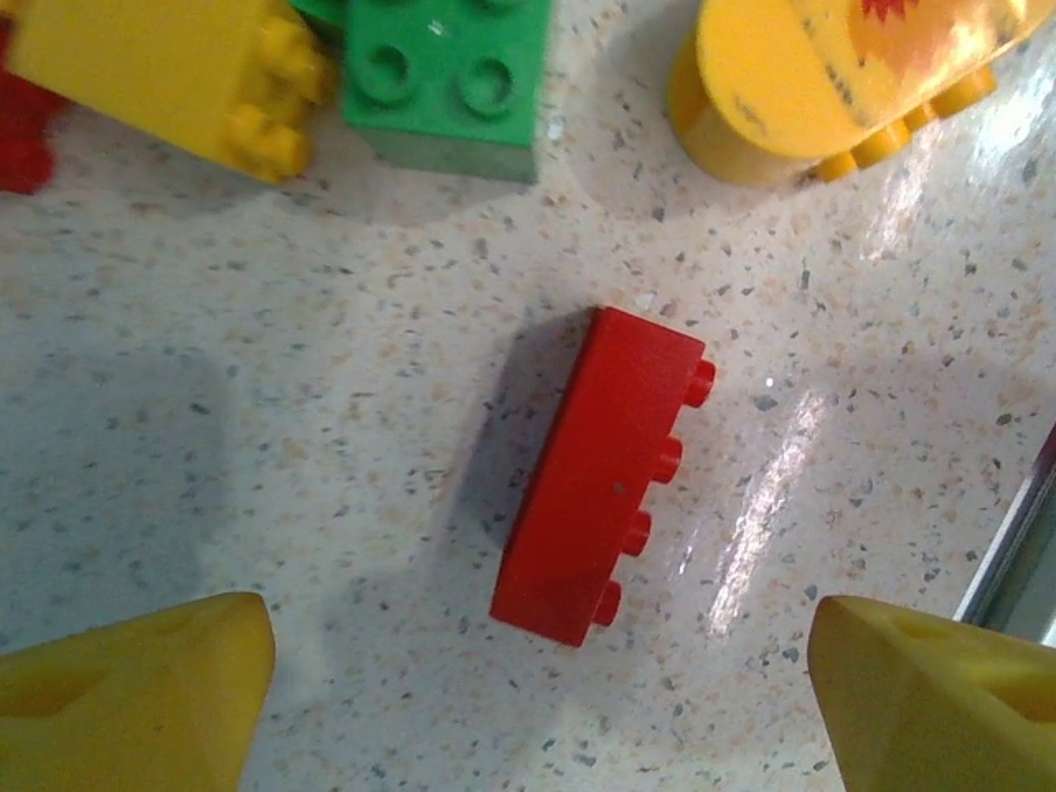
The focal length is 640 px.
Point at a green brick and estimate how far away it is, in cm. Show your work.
Pixel: (441, 89)
Opposite edges: (345, 76), (540, 91)
Size in the image = √((540 - 345)² + (91 - 76)²) = 196 px
True size ≈ 3.2 cm
Distance from the camera = focal length · true size / size in the image = 640 · 3.2 / 196 = 10.4 cm
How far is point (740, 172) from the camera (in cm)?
12.8
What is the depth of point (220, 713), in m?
0.08
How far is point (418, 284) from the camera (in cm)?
14.5
